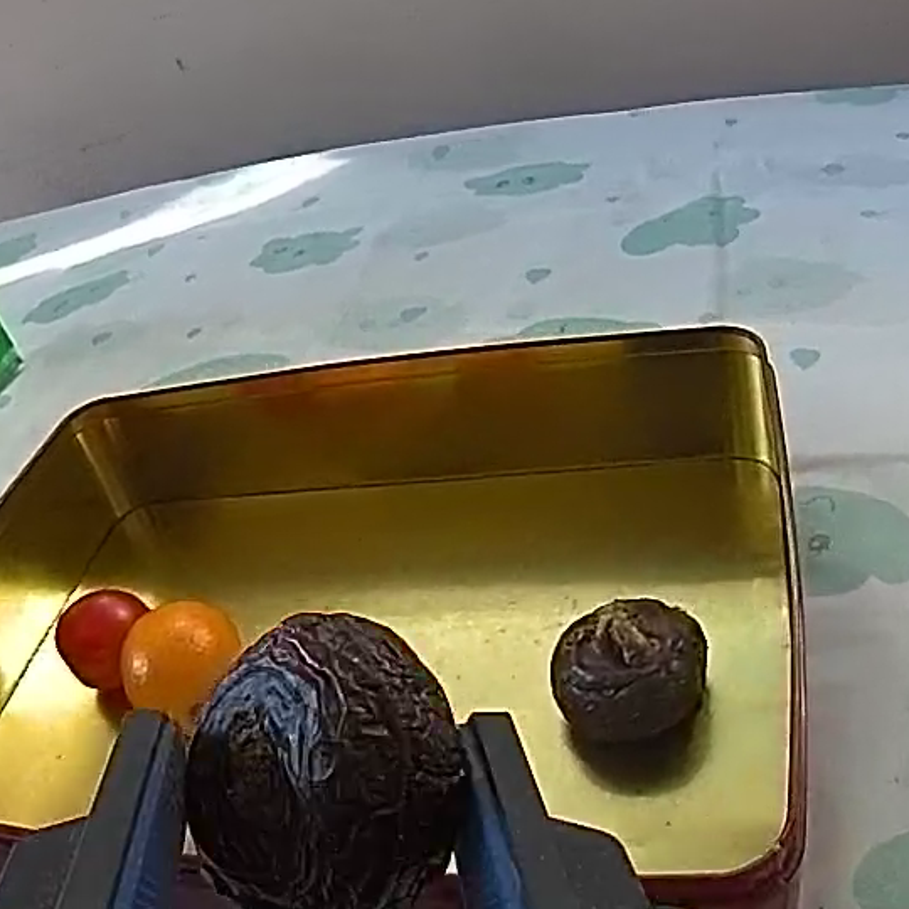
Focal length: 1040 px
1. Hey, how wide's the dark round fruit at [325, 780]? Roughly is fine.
3 centimeters
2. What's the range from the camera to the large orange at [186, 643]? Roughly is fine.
27 centimeters
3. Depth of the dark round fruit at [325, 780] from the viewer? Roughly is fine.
10 centimeters
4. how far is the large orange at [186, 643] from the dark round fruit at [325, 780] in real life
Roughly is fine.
18 centimeters
